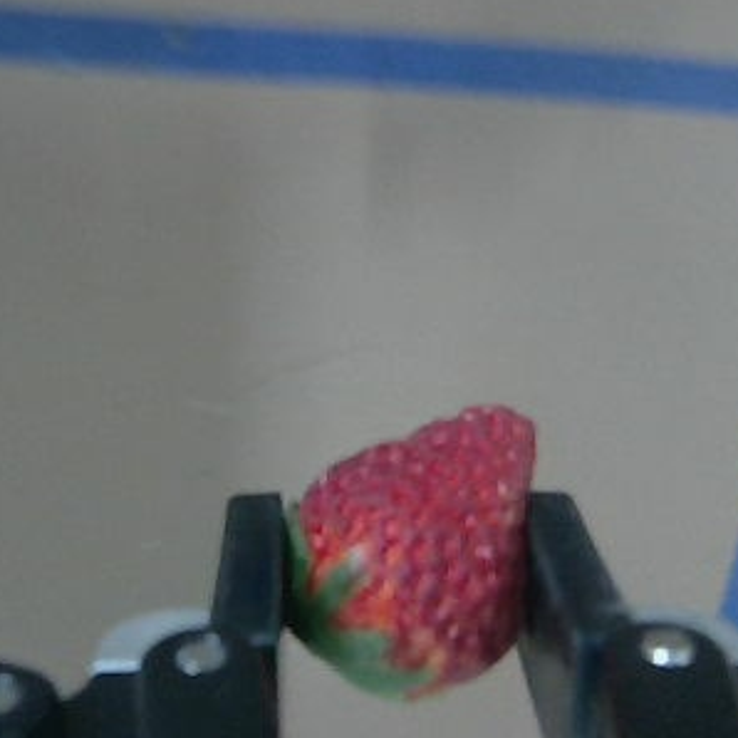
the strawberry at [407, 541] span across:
1.1 inches
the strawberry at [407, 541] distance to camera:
5.3 inches
